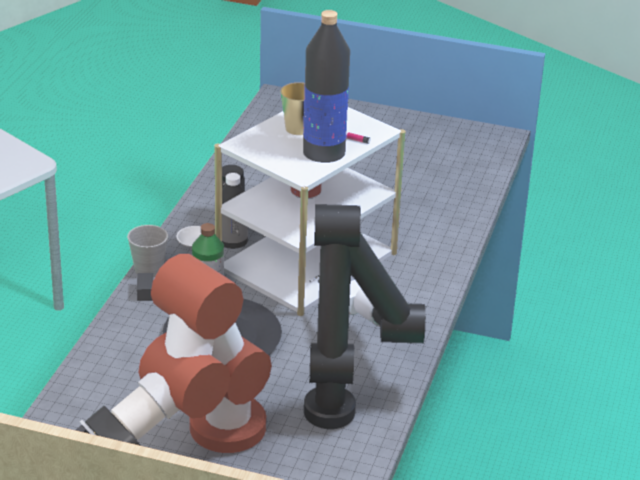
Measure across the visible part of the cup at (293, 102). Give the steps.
Real size: about 10.8 cm
Edges: (293, 83), (293, 134)
Size in pixels = 134 - 83 = 51 px
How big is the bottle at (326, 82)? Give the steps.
Real size: about 31.7 cm
Edges: (324, 162), (329, 10)
Size in pixels = sqrt((329 - 324)^2 + (162 - 10)^2) = 152 px
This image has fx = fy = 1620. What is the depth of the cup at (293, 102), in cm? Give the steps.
Depth = focal length * real size / size in pixels = 1620 * 10.8 / 51 = 343.1 cm
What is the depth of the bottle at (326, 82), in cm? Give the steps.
Depth = focal length * real size / size in pixels = 1620 * 31.7 / 152 = 337.9 cm
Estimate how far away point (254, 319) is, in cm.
334.3
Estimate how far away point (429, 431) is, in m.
4.086
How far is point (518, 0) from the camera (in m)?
5.903
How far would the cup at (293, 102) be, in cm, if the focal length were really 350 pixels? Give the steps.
Depth = focal length * real size / size in pixels = 350 * 10.8 / 51 = 74.1 cm
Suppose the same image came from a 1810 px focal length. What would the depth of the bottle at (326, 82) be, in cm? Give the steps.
Depth = focal length * real size / size in pixels = 1810 * 31.7 / 152 = 377.5 cm
